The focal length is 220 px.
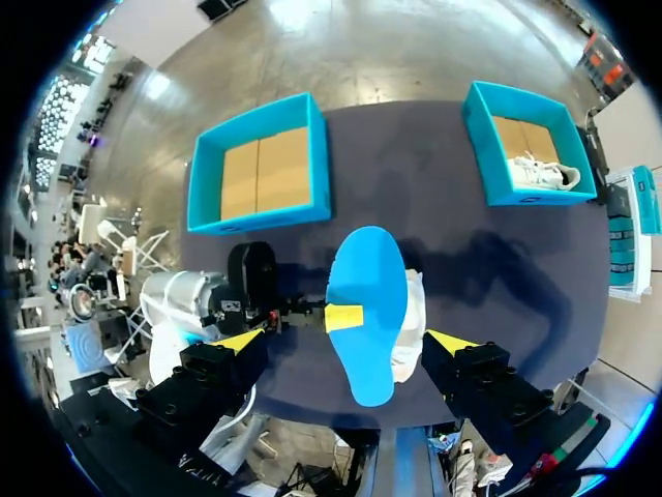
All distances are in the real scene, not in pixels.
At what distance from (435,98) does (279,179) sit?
141.2 centimetres

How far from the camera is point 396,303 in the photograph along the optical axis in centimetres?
22.2

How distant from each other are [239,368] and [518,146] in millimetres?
761

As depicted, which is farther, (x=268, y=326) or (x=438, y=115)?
(x=438, y=115)

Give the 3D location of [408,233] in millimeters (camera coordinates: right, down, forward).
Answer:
(150, -51, 508)

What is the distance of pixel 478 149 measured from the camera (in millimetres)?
443

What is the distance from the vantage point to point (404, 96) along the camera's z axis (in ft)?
4.075

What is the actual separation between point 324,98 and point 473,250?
5.067ft

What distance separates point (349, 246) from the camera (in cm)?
22.6

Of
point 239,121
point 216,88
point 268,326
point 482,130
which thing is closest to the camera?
point 268,326

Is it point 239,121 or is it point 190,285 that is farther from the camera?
point 239,121

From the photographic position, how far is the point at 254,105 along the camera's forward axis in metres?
1.474

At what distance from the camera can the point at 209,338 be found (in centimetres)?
23.9

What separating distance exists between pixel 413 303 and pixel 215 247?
59.9 cm

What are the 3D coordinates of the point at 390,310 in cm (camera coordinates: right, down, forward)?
(4.8, 5.9, 22.3)

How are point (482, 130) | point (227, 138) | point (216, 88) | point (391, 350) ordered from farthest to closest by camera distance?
point (216, 88) → point (227, 138) → point (482, 130) → point (391, 350)

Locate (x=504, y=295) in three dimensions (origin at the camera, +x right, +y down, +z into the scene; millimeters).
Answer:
(420, 108, 458)

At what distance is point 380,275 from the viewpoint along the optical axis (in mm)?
223

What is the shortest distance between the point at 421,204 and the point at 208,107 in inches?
97.56

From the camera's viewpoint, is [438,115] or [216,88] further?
[216,88]

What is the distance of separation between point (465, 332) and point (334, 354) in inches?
13.91

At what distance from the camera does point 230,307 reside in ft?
0.714

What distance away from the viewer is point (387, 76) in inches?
49.74
